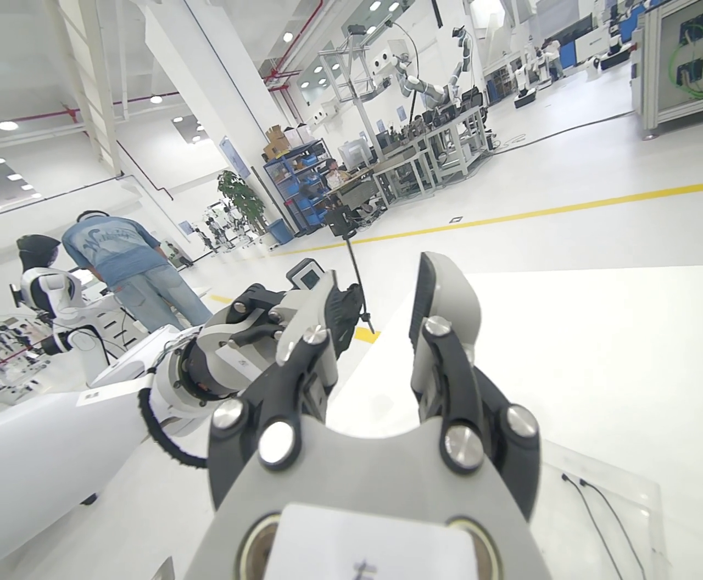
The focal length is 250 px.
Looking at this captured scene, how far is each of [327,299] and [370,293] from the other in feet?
6.718

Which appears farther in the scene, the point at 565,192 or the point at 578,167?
the point at 578,167

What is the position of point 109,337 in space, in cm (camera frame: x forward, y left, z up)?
(225.4, 242.4, -61.1)

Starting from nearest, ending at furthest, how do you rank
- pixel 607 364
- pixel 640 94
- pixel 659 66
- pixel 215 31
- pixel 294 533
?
pixel 294 533 → pixel 607 364 → pixel 659 66 → pixel 640 94 → pixel 215 31

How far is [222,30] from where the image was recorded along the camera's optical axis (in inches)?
151.51

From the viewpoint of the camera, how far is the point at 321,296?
0.098 meters

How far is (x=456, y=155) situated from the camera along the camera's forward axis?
3.670 metres

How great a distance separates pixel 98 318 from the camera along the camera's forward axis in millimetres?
2058

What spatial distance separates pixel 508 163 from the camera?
3236 millimetres

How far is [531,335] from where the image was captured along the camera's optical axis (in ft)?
1.198

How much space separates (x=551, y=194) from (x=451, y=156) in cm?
203.0

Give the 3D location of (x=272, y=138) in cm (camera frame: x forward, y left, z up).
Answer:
(433.1, 178.4, 235.9)

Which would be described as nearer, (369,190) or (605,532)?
(605,532)

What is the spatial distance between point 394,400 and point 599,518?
0.766 feet

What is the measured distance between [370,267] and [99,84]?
5987 millimetres

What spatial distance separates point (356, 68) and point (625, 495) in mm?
5253

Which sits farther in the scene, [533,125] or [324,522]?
[533,125]

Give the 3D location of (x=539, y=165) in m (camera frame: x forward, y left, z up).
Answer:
(2.691, -1.831, 1.167)

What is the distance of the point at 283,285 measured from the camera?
324.7cm

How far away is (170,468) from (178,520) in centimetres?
39.7

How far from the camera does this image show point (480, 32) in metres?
4.541

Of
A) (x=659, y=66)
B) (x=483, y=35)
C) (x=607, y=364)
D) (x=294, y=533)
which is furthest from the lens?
(x=483, y=35)

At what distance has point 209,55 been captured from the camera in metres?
3.843
